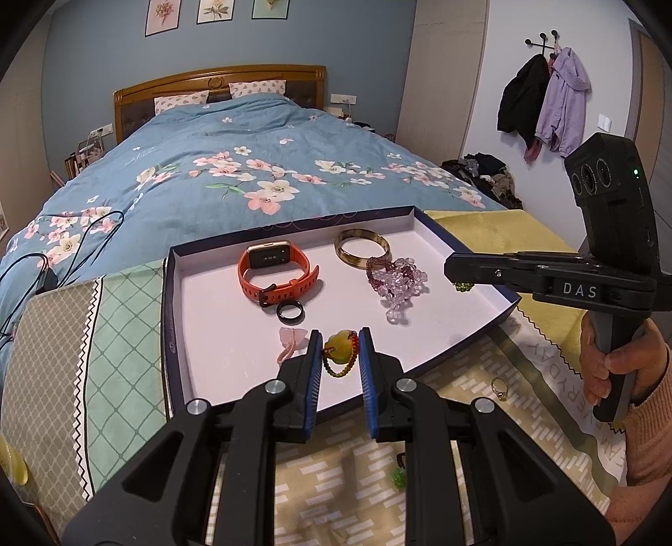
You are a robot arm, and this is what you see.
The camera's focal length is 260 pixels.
dist the yellow-green pendant at pixel (338, 349) to the orange watch at pixel (275, 273): 143 millimeters
estimated depth of the yellow-green pendant at pixel (338, 349): 121 millimeters
which nearer the spot at (181, 234) vs the orange watch at pixel (275, 273): the orange watch at pixel (275, 273)
camera-nearest of the spot at (165, 179) and the spot at (164, 164): the spot at (165, 179)
front-most of the spot at (318, 451), the spot at (265, 101): the spot at (318, 451)
nearest to cam (the spot at (273, 178)|the spot at (457, 77)): the spot at (273, 178)
the spot at (318, 451) distance from the spot at (181, 234): 395 millimeters
